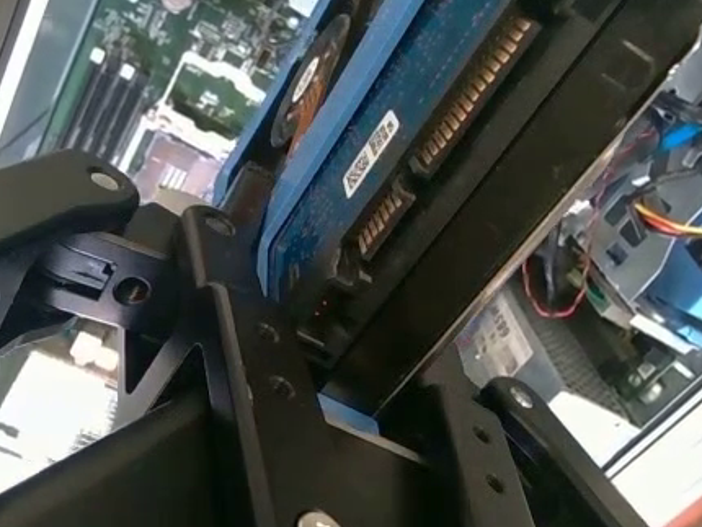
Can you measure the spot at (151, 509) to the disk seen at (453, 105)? roughly 66 mm
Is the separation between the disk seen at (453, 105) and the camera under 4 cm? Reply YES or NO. NO
